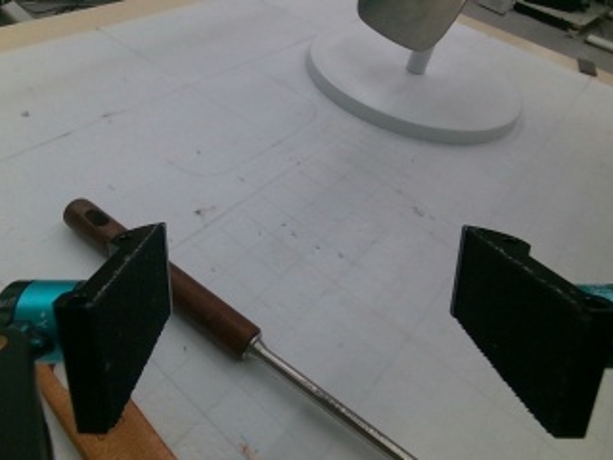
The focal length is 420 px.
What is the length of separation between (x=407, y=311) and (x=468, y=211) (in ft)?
0.352

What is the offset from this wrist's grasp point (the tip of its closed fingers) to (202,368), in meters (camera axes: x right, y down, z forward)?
(-0.048, 0.057, 0.072)

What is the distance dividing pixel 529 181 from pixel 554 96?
180 millimetres

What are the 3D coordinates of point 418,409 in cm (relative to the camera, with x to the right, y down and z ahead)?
(5.1, 8.2, 19.5)

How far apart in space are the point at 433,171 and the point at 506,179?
0.200ft

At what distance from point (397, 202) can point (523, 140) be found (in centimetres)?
17.2

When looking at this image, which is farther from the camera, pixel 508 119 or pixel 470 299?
pixel 508 119

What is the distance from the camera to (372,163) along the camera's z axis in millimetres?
317

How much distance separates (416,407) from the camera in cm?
19.6

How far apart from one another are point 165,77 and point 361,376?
28.6cm

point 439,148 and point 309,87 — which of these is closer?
point 439,148

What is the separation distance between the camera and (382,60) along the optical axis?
41.6 centimetres

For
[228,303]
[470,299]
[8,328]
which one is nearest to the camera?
[8,328]

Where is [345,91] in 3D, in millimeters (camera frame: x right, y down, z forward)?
(33, -119, 358)

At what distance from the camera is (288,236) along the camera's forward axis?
0.823 feet

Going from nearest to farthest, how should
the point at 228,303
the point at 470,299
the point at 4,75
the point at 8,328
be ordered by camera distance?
the point at 8,328 → the point at 470,299 → the point at 228,303 → the point at 4,75

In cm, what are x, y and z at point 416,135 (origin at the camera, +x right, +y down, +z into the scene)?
(9.0, -7.8, 35.0)

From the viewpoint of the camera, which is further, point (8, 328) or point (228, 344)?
point (228, 344)

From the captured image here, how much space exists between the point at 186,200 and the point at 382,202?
131mm

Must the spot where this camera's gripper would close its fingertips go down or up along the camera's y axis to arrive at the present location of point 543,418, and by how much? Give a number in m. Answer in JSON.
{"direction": "down", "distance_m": 0.028}

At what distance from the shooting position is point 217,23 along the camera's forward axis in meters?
0.432

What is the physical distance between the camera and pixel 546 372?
7.8 centimetres

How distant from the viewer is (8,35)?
34.6 cm

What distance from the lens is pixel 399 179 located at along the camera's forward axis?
1.020ft

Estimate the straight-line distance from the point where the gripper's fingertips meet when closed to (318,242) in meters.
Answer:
0.140

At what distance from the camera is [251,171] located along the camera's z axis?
11.17 inches

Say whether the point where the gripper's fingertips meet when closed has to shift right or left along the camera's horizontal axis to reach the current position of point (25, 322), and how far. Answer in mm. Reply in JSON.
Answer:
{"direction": "left", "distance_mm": 50}
